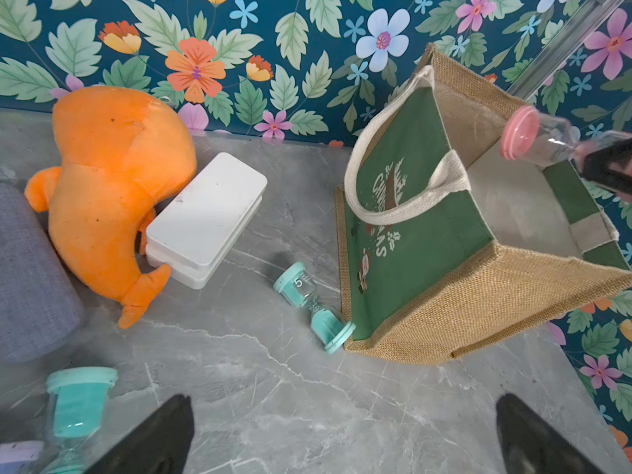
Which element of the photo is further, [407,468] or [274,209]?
[274,209]

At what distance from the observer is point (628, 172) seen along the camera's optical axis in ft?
0.56

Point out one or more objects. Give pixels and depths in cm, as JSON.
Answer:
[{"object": "white box", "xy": [206, 218], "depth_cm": 33.8}, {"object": "grey fabric roll", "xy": [2, 267], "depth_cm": 26.9}, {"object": "orange plush", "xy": [112, 185], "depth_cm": 30.6}, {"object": "teal hourglass", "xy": [313, 307], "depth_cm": 36.9}]

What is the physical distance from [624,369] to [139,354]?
0.75m

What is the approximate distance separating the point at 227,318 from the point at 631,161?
360 mm

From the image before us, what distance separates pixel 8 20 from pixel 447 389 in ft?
2.03

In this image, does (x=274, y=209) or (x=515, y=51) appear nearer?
(x=274, y=209)

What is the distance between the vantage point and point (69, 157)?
0.31 m

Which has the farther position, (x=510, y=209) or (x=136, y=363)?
(x=510, y=209)

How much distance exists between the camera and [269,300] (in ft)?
1.24

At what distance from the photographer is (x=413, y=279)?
0.939 ft

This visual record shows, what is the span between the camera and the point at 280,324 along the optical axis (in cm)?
36.7

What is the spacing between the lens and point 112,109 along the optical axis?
1.021ft

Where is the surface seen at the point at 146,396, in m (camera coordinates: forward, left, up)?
(0.291, 0.145, -0.131)

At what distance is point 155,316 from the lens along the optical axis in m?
0.33

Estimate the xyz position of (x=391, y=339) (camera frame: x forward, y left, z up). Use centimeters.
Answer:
(33.2, -8.4, -10.4)

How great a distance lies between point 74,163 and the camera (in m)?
0.31

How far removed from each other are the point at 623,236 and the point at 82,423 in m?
0.76
